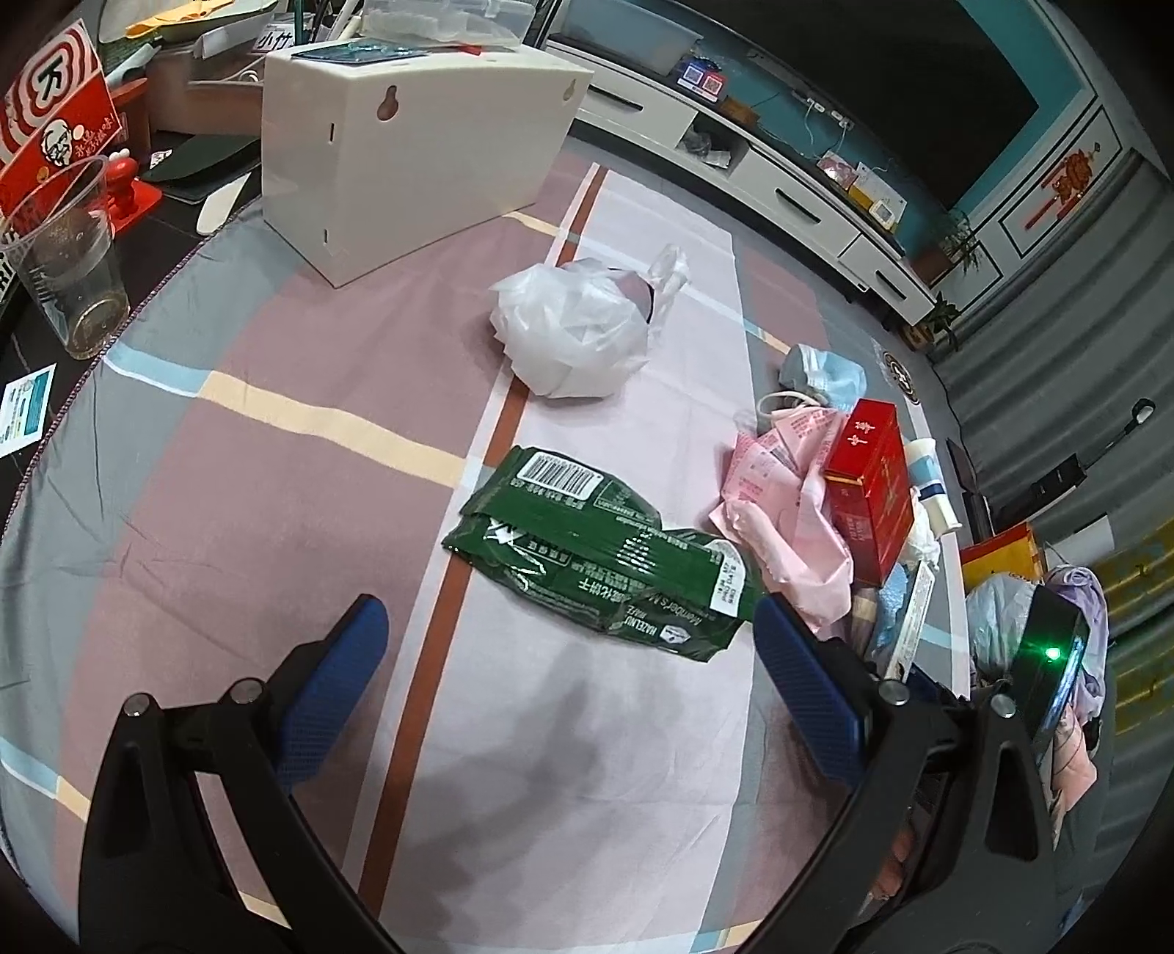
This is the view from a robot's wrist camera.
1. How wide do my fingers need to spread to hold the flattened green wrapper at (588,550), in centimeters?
5.3 cm
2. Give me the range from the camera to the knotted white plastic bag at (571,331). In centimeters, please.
18.0 cm
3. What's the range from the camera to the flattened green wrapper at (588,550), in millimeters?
158 mm
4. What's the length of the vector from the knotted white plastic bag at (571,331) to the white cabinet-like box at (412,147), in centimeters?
12.3 cm
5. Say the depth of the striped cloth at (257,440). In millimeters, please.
154 mm
